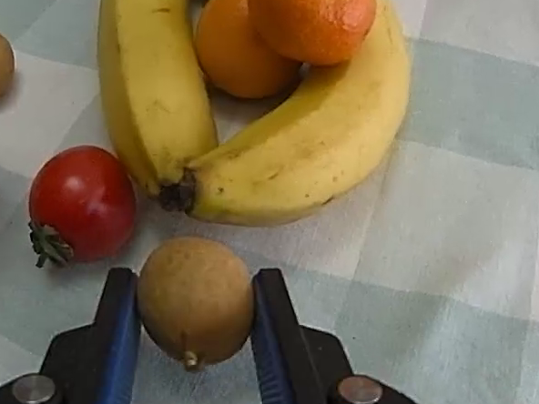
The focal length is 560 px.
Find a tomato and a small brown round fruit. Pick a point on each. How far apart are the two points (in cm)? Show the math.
Tomato: at (84, 206), depth ≈ 14.4 cm
Small brown round fruit: at (196, 301), depth ≈ 10.5 cm
Difference in the image plane ≈ 3.2 cm
Depth difference = 14.4 - 10.5 = 3.9 cm
Straight-line distance = sqrt(difference in the image plane^2 + depth difference^2) = sqrt(3.2^2 + 3.9^2) = 5.0 cm
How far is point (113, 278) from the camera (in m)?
0.12
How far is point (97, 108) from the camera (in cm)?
20.1
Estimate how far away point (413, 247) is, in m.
0.15
